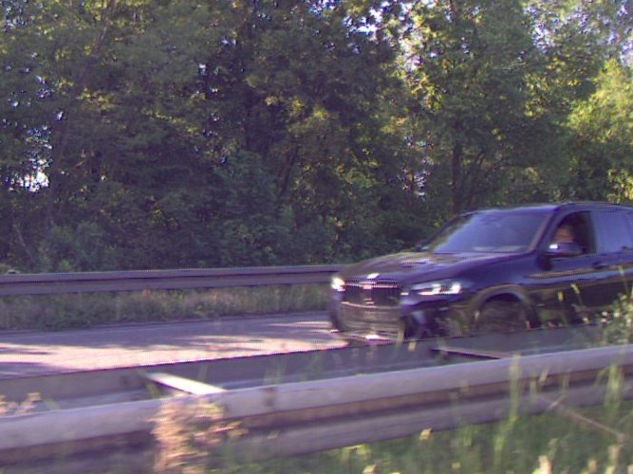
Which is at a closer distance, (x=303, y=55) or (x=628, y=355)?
(x=628, y=355)

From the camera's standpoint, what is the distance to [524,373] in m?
5.19

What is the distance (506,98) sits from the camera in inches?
954

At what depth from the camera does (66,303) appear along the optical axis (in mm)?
13891

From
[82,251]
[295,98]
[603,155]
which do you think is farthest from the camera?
[603,155]

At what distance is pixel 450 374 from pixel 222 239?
1509 cm

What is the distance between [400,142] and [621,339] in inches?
2341

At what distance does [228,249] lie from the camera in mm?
19850

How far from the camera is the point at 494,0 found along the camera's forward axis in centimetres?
2451

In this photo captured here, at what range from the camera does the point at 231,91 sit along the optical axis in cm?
2356

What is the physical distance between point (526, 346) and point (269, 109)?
21139 mm

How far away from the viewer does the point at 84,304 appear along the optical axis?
14.0m

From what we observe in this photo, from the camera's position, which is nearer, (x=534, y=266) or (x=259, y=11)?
(x=534, y=266)

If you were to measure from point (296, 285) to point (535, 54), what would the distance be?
10.3 metres

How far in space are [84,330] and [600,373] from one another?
8.45 m

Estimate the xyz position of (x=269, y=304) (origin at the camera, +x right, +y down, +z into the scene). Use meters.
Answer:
(-0.84, 1.12, 16.26)

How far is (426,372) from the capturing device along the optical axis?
182 inches

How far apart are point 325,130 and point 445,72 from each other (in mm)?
4325

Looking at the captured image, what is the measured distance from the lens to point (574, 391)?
5.40 metres

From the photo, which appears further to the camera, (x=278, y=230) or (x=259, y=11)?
(x=259, y=11)

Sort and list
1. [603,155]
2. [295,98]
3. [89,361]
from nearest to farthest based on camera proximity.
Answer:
1. [89,361]
2. [295,98]
3. [603,155]

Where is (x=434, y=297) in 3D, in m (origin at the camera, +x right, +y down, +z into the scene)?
(1.19, 0.61, 10.50)

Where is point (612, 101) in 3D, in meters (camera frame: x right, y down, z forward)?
(17.14, -7.90, 60.65)
